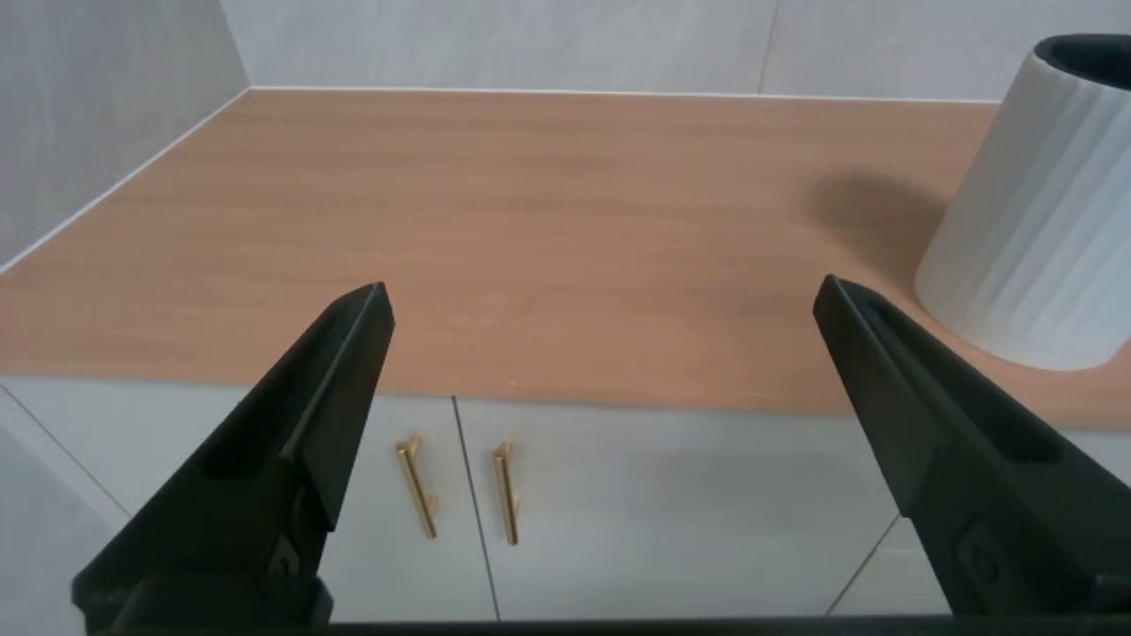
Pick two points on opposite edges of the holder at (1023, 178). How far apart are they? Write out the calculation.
True size ≈ 21.1 cm
Edge pixels: (1023, 64), (1023, 363)
Size in the image = 363 − 64 = 299 px
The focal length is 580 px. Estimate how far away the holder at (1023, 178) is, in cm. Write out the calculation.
Distance = focal length × true size ÷ size in the image = 580 × 21.1 ÷ 299 = 40.9 cm
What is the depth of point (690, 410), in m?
0.42
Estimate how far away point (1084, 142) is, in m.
0.35
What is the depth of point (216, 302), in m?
0.49
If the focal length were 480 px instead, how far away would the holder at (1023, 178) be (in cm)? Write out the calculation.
Distance = focal length × true size ÷ size in the image = 480 × 21.1 ÷ 299 = 33.9 cm
